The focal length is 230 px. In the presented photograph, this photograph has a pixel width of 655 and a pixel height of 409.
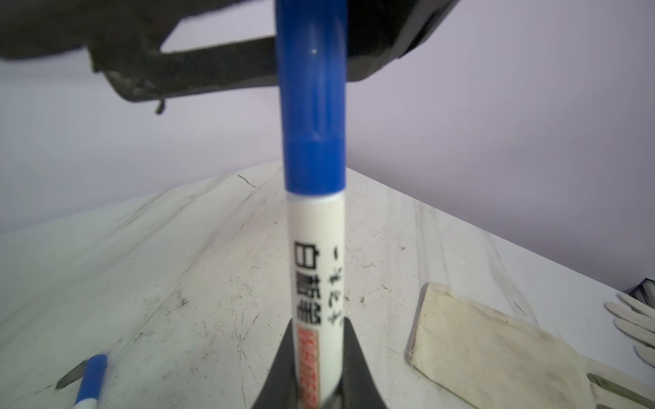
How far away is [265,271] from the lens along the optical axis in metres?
0.32

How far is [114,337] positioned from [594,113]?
73.2 centimetres

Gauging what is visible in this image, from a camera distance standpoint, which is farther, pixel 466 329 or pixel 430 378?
pixel 466 329

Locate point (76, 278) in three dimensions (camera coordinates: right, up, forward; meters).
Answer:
(-0.295, -0.087, 0.276)

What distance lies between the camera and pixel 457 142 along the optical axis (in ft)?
1.71

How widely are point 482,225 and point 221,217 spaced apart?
1.842ft

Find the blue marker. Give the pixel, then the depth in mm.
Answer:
(315, 254), 49 mm

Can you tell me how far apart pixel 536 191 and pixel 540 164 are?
50mm

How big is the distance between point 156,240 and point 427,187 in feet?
1.90

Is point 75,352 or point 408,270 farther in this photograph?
point 408,270

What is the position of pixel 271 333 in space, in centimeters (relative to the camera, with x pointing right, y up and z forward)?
(-5.6, -13.6, 25.2)

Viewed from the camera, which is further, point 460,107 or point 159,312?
point 460,107

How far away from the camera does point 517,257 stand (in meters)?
0.41

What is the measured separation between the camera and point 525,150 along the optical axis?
0.45 m

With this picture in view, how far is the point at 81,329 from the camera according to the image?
0.758ft

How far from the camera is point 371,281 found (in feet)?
1.08

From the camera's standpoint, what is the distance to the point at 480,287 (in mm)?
344

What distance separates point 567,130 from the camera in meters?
0.41
